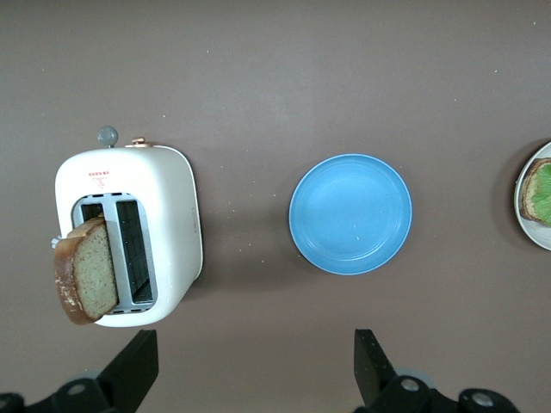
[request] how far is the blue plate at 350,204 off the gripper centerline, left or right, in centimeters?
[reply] 12.9 centimeters to the right
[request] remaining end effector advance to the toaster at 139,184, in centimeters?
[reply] 22.9 centimeters
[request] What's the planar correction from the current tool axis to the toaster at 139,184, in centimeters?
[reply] 15.2 centimeters to the left, 7.3 centimeters up
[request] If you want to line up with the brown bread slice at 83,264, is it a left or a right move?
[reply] Left
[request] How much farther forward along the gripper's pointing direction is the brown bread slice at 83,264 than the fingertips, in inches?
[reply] 7.1 inches
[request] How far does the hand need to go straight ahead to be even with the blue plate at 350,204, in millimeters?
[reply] 391 millimeters
